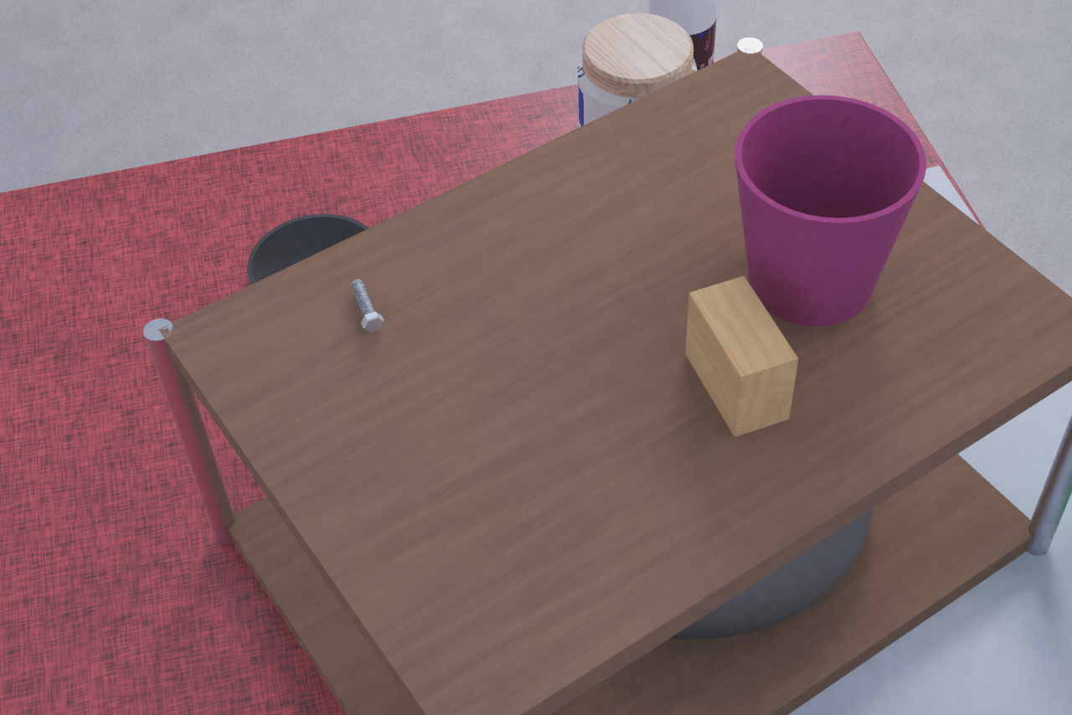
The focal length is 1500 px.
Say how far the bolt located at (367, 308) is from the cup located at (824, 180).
Measured in 3D, the distance from the bolt located at (367, 308) to the cup located at (824, 180) is 9.1 in.
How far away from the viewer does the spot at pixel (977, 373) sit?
Seen from the camera, the spot at pixel (977, 373) lies at a depth of 27.4 in.
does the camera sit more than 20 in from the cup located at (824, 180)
yes
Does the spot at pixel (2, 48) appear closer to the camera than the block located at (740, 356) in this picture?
no
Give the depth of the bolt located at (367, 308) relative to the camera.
The scene depth at the bolt located at (367, 308) is 28.5 in.
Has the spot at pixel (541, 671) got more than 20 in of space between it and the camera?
yes
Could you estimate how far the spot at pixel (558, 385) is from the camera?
The spot at pixel (558, 385) lies at roughly 27.5 in from the camera.
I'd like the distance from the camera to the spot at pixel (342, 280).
The range from the camera to the spot at pixel (342, 280) is 29.4 in.
